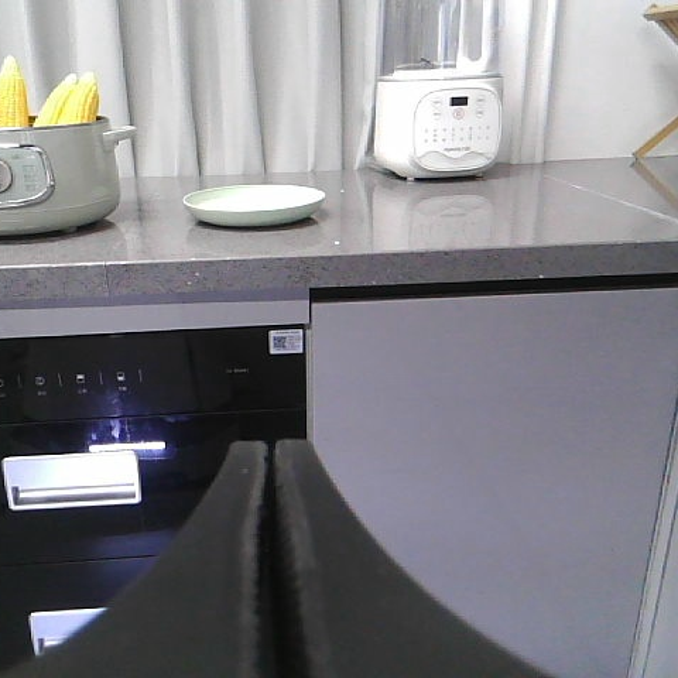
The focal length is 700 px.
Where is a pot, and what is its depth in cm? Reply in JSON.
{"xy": [4, 180], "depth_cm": 81.5}
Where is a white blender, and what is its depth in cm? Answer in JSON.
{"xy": [437, 127], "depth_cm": 115.3}
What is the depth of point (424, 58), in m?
1.229
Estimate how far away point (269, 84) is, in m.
1.326
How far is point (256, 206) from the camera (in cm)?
100.4
